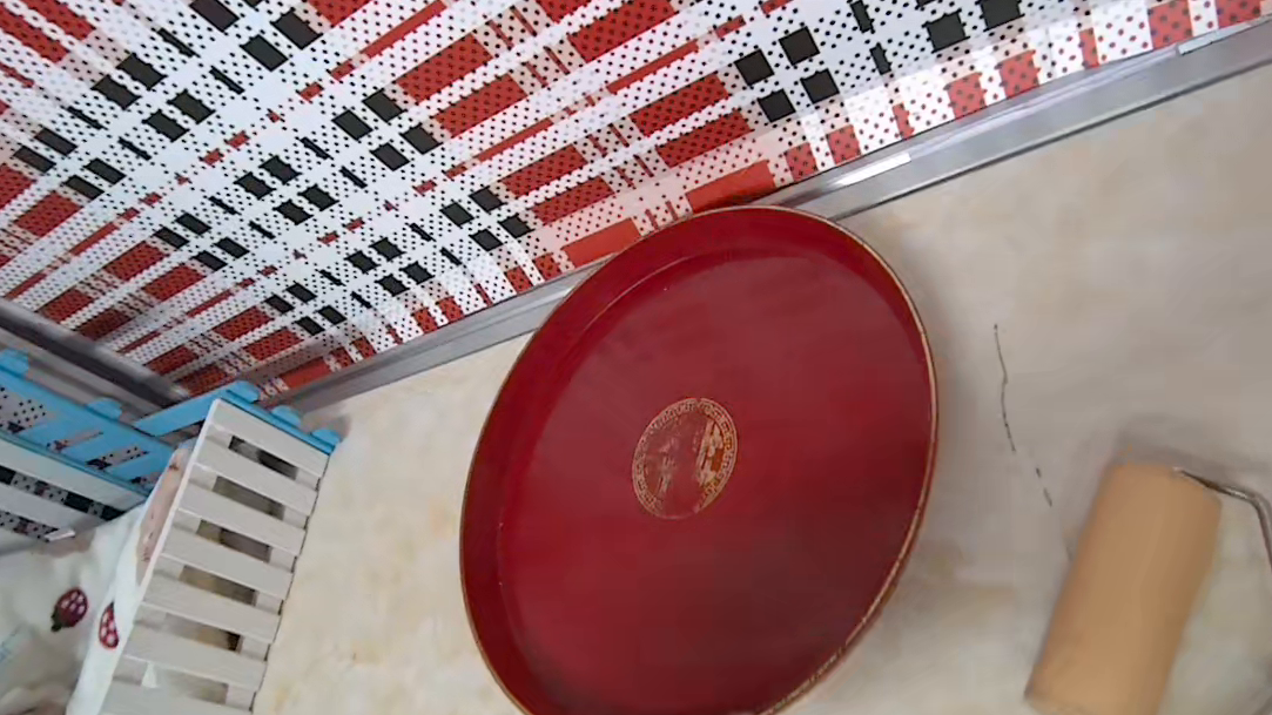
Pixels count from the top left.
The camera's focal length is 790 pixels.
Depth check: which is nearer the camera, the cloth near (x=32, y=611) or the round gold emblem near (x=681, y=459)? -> The round gold emblem
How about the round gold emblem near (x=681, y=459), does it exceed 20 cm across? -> No
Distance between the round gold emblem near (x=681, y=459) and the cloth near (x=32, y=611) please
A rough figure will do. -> ~57 cm
